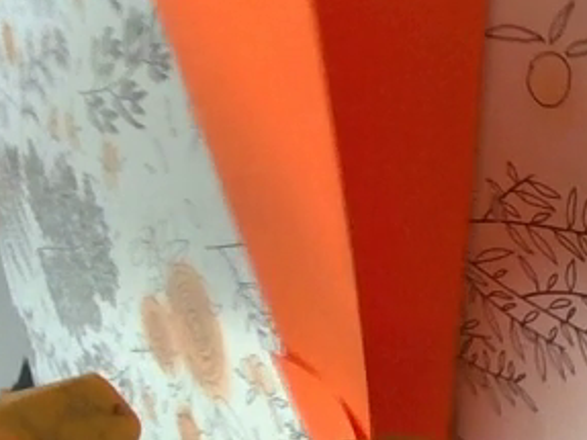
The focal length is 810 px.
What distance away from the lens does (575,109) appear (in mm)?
111

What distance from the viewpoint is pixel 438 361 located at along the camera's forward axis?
5.79 inches

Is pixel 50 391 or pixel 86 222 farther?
pixel 86 222

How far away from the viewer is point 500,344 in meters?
0.138

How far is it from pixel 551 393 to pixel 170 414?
0.217 meters

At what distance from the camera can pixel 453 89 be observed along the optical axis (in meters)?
0.127

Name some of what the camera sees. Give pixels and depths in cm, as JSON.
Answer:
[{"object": "paper", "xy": [332, 7], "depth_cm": 13.1}]

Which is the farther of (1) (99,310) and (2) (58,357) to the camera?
(2) (58,357)

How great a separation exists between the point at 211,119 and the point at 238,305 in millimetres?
59

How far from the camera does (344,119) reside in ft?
0.445

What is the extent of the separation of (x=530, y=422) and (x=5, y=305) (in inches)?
23.40

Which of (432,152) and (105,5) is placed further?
(105,5)

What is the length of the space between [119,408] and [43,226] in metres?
0.299

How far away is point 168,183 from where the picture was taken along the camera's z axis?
0.853 feet

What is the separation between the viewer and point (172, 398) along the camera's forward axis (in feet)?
1.029

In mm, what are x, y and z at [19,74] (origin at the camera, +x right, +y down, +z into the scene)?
(-133, -71, 406)

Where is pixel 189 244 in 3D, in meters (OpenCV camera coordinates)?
(-0.032, 0.008, 0.258)

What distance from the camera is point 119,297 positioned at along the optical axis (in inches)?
13.54
